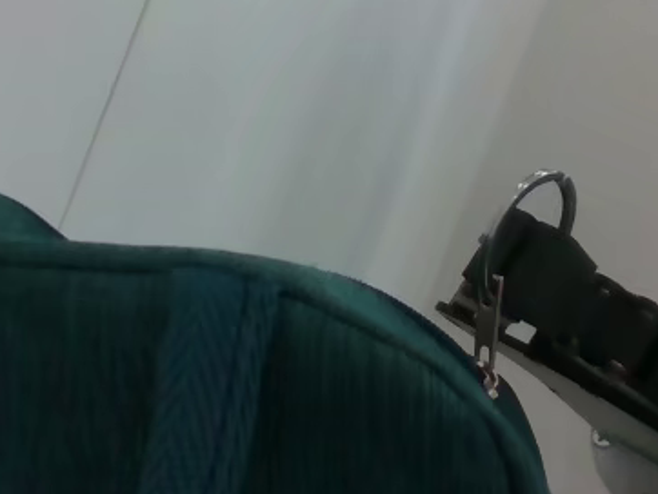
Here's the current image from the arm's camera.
Query: In the actual world, point (x=402, y=33) is how far from point (x=502, y=4) in m?
Result: 0.32
Query: Checking: how far is point (x=402, y=33) from my camera right now in m?
Result: 1.08
Query: What is the true 3D distance from point (x=600, y=120) to point (x=526, y=22) in m?
Result: 0.17
Query: Quick one: depth of point (x=502, y=4) in m?
Result: 1.35
Query: Could you estimate how far point (x=600, y=120) is from the camera in m?
Result: 1.51
Query: Estimate how far point (x=517, y=173) lies from point (x=271, y=120) in the physical scene. Give it in m.
Result: 0.70
Query: Please tell me the depth of point (x=517, y=173) as seen from the camera. Give it in m.
Result: 1.53
Query: How far is point (x=271, y=120) from me, looking through this camera in m?
Result: 0.89
